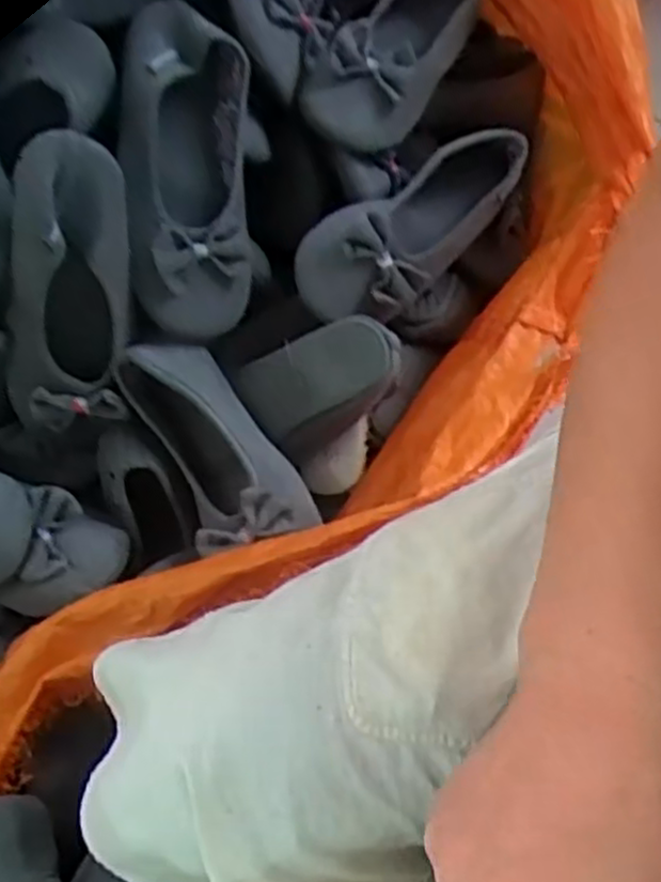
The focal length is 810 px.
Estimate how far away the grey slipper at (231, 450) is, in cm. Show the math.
Opposite edges: (165, 343), (260, 539)
Actual size across the view ≈ 16.9 cm
Size in the image = √((260 − 165)² + (539 − 343)²) = 218 px
Depth = focal length × actual size / size in the image = 810 × 16.9 / 218 = 62.8 cm
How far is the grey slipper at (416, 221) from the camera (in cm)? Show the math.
Opposite edges: (298, 292), (529, 149)
Actual size across the view ≈ 22.8 cm
Size in the image = √((529 − 298)² + (292 − 149)²) = 272 px
Depth = focal length × actual size / size in the image = 810 × 22.8 / 272 = 67.9 cm
